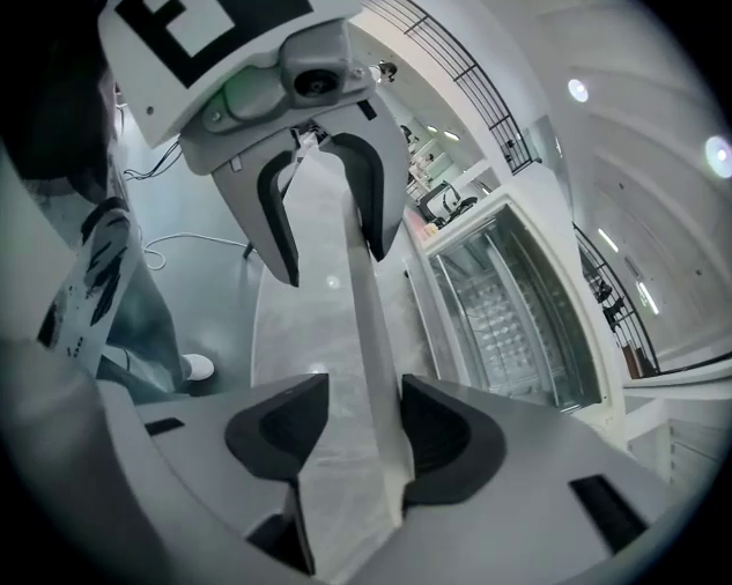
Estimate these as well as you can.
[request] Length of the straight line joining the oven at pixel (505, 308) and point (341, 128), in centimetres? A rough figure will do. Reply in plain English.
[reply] Somewhere around 50cm.
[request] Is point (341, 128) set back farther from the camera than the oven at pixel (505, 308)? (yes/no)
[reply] no
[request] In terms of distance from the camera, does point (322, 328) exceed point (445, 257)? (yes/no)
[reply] no
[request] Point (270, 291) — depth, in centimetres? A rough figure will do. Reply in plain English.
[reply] Depth: 18cm.
